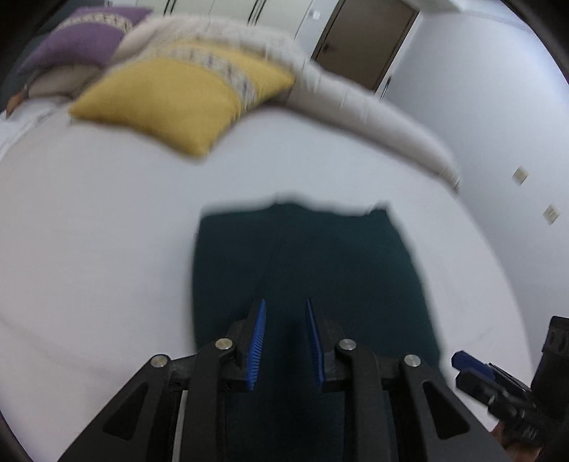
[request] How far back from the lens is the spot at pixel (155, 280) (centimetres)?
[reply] 16.4
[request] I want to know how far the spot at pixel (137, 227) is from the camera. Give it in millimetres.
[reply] 188
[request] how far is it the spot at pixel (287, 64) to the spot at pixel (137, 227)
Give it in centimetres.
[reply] 57.8
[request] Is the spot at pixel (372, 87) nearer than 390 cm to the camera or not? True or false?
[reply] true
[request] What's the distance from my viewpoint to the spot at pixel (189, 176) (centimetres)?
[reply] 26.2
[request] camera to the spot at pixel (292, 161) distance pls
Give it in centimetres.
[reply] 37.4
